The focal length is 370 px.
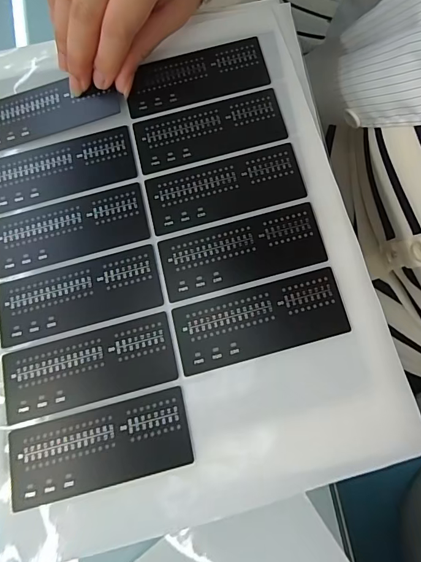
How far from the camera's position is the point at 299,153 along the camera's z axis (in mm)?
218

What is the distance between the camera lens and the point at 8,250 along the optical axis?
23.4 cm

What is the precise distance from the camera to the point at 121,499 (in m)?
0.22

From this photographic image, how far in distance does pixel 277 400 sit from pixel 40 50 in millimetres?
266

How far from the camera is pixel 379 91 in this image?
0.717 feet

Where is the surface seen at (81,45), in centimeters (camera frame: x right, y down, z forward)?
(-7.3, -13.1, 18.5)

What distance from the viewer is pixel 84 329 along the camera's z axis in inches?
9.06

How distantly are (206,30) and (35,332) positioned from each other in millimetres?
214

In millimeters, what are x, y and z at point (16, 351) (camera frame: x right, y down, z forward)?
(-108, 34, 234)

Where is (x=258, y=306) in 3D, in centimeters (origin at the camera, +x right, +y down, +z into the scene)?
(2.8, 1.1, 22.1)

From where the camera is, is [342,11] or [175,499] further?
[342,11]

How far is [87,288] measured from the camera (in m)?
0.23

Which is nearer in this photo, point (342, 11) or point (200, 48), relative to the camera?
point (200, 48)

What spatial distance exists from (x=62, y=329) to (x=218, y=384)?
9.2 centimetres

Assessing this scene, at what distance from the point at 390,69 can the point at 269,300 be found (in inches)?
6.36

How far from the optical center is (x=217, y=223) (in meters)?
0.22

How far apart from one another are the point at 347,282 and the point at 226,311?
7.0 cm

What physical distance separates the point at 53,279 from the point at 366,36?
10.55 inches

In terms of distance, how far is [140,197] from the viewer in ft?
0.74

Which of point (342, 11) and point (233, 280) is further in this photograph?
point (342, 11)

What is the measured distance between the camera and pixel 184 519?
0.724 feet
